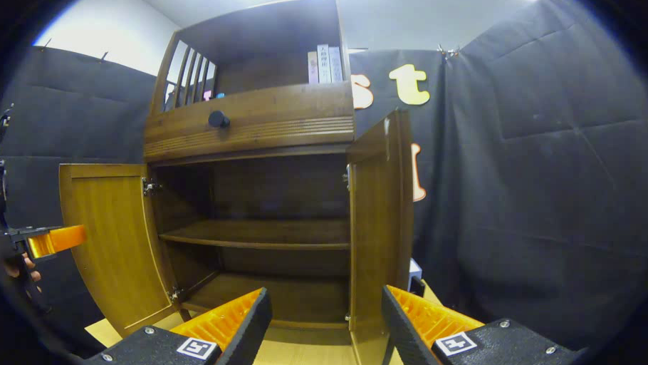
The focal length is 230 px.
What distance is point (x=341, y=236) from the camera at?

0.483 m

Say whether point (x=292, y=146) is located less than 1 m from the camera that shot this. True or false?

true

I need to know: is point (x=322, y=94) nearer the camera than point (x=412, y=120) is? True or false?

true

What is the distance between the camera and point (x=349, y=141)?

0.427 m

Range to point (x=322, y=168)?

0.721 m

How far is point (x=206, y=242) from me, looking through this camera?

0.470 m

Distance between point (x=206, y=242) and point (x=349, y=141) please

0.412 m

